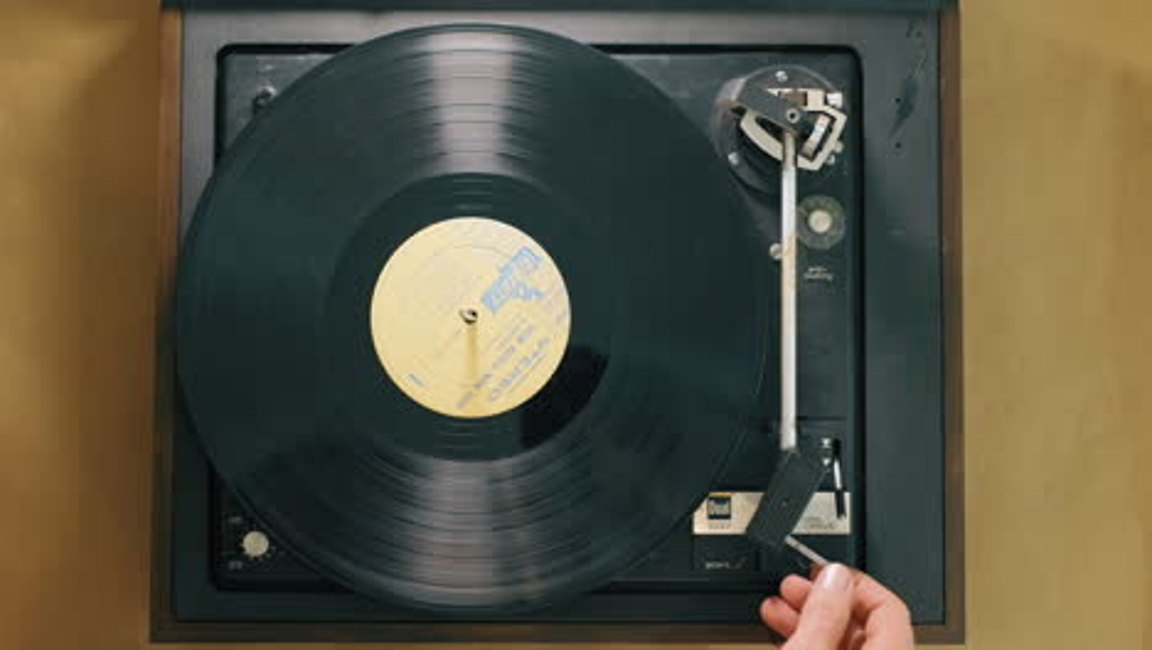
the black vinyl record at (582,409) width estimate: 302 mm
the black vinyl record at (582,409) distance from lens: 782 mm
